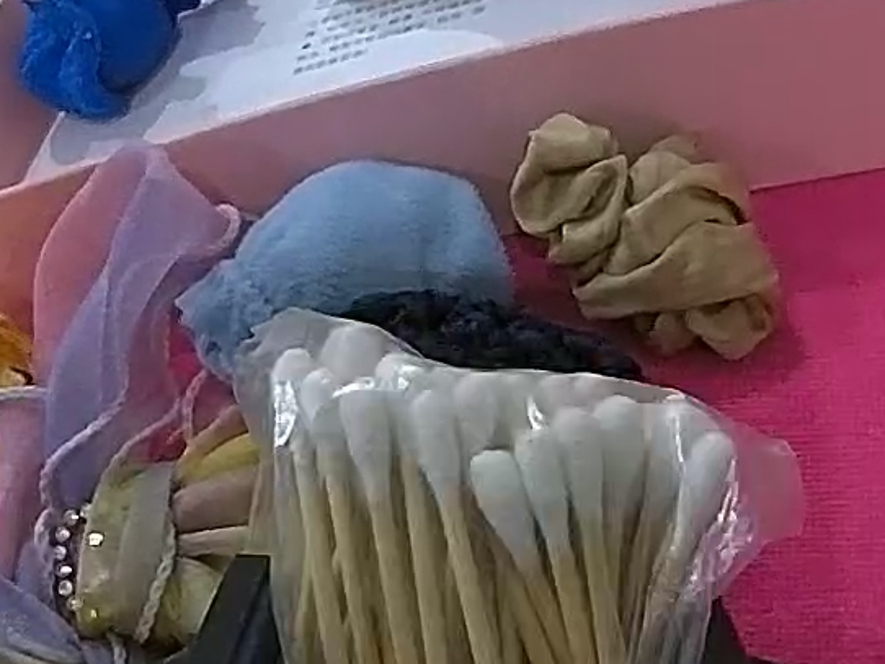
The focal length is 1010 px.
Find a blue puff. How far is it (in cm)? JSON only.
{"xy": [348, 234], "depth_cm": 18.2}
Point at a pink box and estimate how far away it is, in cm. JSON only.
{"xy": [828, 72], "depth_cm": 18.0}
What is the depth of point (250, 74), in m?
0.308
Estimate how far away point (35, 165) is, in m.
0.327
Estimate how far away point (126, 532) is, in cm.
14.8
